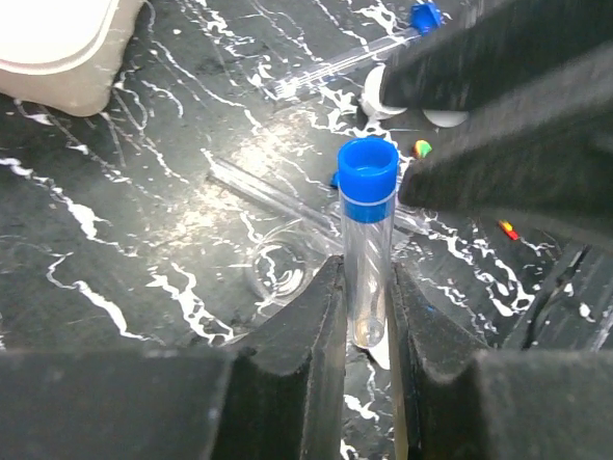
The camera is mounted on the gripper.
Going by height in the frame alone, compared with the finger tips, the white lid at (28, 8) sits higher.
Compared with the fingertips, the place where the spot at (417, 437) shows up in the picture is lower.
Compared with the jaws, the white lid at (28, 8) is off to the left.
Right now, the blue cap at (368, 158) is 2.4 inches from the gripper tips.
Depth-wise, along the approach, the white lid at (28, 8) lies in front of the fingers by 4.9 inches.
